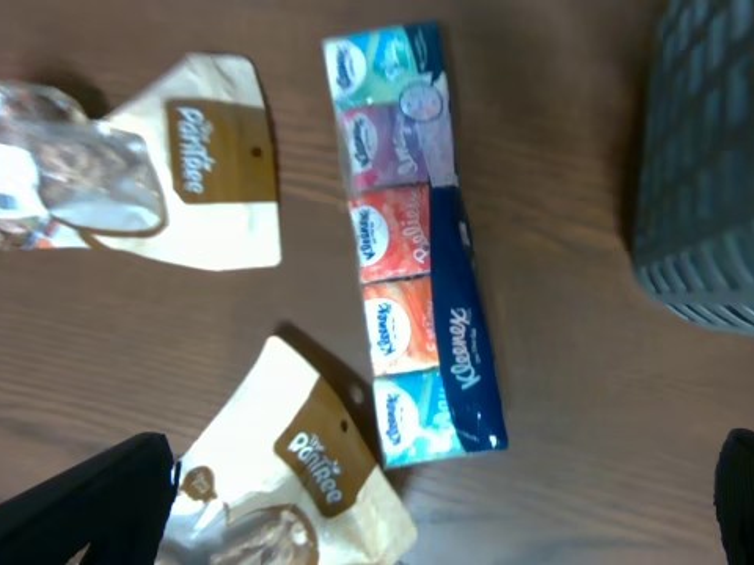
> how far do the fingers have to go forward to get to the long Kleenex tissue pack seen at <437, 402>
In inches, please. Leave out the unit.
6.2
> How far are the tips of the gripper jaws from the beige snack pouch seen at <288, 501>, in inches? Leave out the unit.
10.0
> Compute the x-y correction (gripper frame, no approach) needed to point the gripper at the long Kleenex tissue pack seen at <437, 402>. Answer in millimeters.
13 to the right, 115 down
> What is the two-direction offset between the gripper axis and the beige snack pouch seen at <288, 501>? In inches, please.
3.1 to the left, 7.4 down
